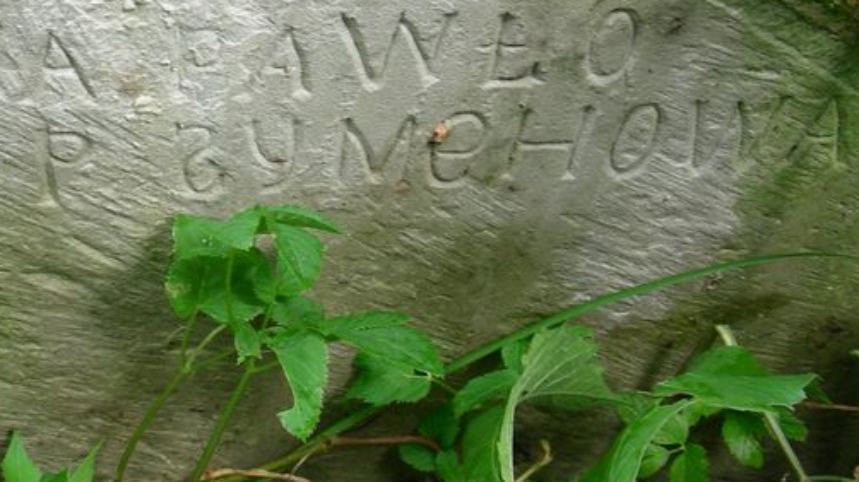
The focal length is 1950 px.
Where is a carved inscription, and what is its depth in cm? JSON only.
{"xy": [336, 55], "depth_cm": 79.0}
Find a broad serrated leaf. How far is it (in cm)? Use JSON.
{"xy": [615, 481], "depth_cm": 72.9}
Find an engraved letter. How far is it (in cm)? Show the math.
Location: (414, 41)
Edges: (351, 55), (444, 40)
Size in the image = √((444 - 351)² + (55 - 40)²) = 94 px
Real size ≈ 3.8 cm
Distance = focal length × real size / size in the image = 1950 × 3.8 / 94 = 78.8 cm
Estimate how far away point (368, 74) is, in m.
0.798
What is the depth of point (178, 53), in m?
0.781
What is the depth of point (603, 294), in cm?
87.7
